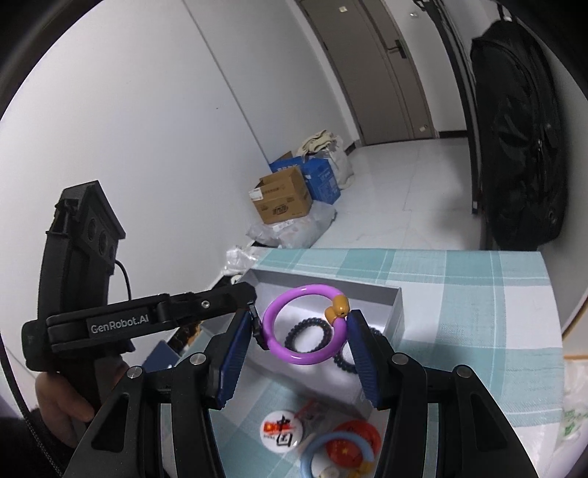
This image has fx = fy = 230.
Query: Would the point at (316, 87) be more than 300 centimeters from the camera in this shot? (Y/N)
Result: N.
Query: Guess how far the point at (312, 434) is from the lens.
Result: Around 14.6 centimeters.
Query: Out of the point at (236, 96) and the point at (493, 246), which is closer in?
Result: The point at (493, 246).
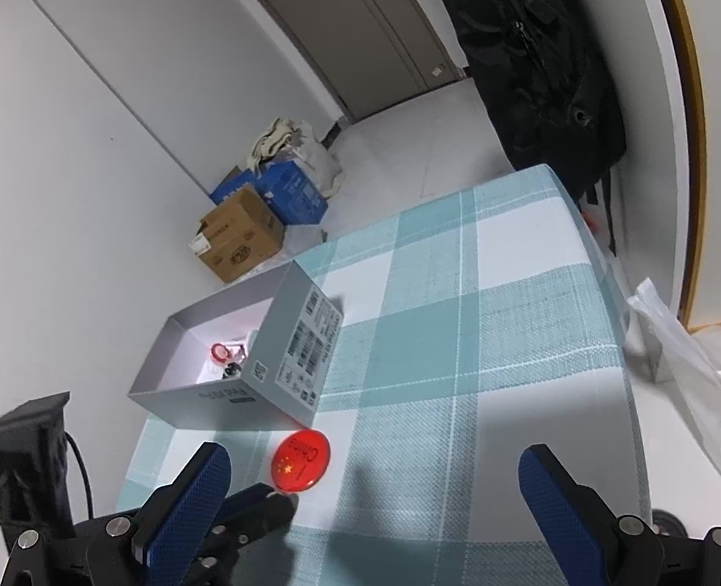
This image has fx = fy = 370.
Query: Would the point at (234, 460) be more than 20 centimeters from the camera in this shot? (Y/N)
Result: Y.
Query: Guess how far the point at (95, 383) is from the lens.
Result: Around 84.5 centimeters.
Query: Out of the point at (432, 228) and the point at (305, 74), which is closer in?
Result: The point at (432, 228).
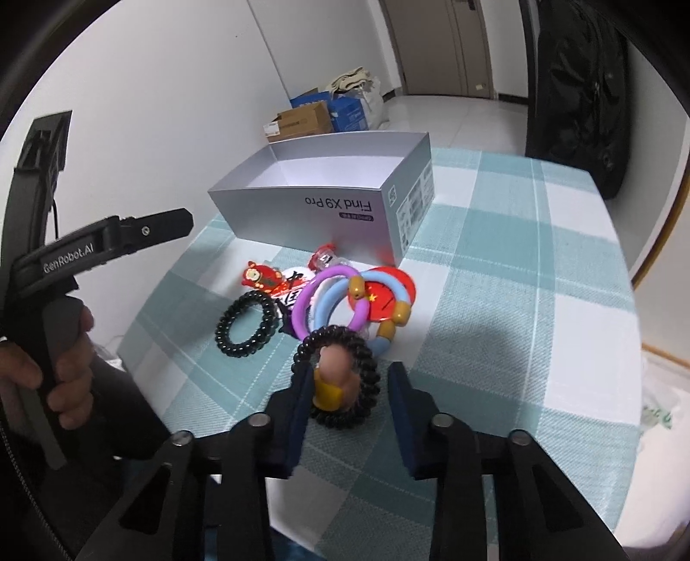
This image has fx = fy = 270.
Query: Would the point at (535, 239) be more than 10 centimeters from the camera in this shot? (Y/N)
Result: Y.
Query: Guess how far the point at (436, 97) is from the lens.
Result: Around 172.2 centimeters.
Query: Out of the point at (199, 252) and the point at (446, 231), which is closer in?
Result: The point at (446, 231).
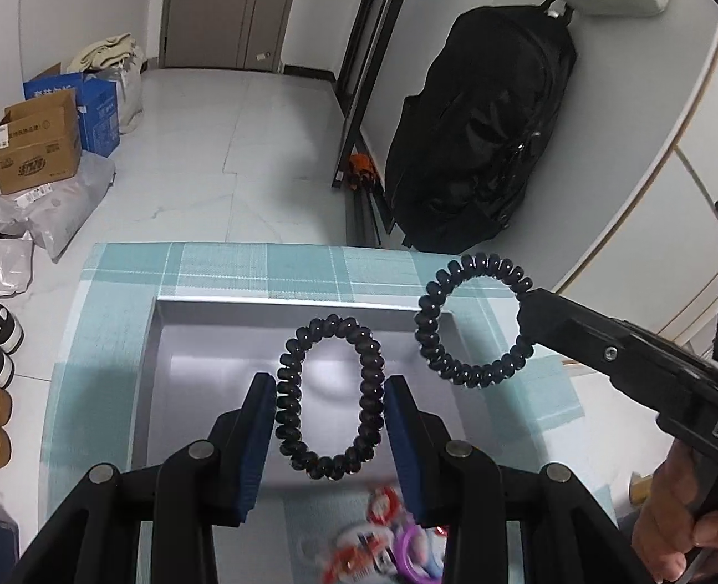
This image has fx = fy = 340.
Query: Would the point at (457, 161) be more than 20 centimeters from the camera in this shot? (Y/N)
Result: Y.
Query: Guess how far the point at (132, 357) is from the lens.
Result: Around 18.6 centimeters.
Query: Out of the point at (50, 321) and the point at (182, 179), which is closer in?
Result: The point at (50, 321).
